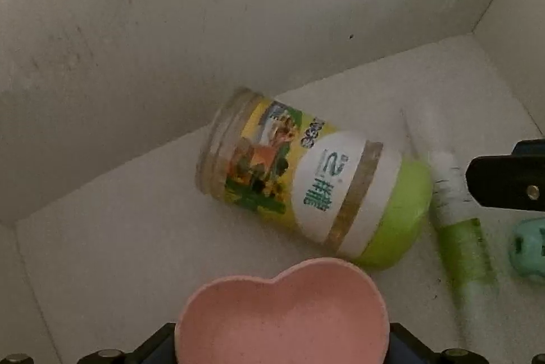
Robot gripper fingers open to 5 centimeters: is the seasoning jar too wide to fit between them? No
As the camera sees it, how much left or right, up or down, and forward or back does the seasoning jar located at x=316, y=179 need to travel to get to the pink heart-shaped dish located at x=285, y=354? Left: 0.9 centimeters, down: 5.3 centimeters, back: 0.2 centimeters
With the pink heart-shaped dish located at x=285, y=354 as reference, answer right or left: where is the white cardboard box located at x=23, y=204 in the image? Left
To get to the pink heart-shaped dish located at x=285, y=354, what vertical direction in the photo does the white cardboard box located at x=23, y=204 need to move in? Down
